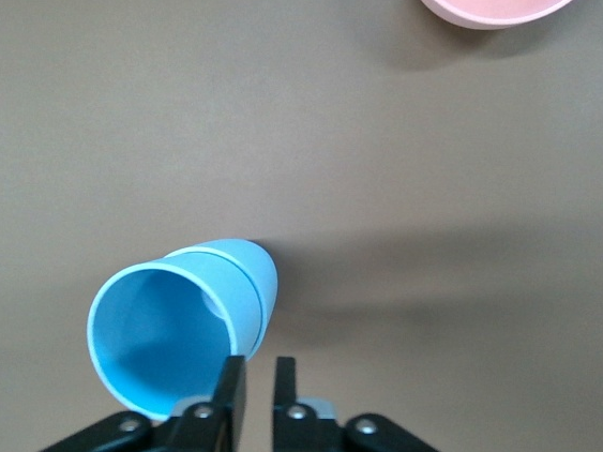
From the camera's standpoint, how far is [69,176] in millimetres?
344

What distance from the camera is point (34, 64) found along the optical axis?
13.16 inches

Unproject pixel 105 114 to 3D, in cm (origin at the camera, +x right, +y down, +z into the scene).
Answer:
(-16.2, -9.2, 33.7)

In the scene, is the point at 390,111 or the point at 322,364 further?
the point at 322,364

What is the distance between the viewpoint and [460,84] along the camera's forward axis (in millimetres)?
322

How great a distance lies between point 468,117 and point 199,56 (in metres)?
0.22

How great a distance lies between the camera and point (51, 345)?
0.36 metres

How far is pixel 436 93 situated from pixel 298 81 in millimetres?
108

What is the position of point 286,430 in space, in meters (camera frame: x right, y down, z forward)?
(-0.004, 0.054, 0.108)

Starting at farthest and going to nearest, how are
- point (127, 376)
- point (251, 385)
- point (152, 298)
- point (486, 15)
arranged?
point (251, 385) > point (486, 15) > point (152, 298) > point (127, 376)

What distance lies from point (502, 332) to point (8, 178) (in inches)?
17.21

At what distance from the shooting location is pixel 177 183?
0.34 metres

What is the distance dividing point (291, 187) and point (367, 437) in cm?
24.9

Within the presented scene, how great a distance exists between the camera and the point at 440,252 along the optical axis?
0.34 metres

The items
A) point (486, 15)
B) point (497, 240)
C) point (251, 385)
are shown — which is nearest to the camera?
point (486, 15)

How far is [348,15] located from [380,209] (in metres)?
0.15

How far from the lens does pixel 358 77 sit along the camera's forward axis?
1.066 ft

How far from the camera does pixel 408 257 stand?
13.36 inches

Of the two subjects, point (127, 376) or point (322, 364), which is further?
point (322, 364)

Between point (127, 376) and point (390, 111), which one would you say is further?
point (390, 111)

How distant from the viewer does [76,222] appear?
0.35 metres

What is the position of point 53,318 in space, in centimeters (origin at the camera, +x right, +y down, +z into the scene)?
(-22.1, 8.2, 35.9)

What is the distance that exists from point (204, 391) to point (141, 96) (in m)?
0.24
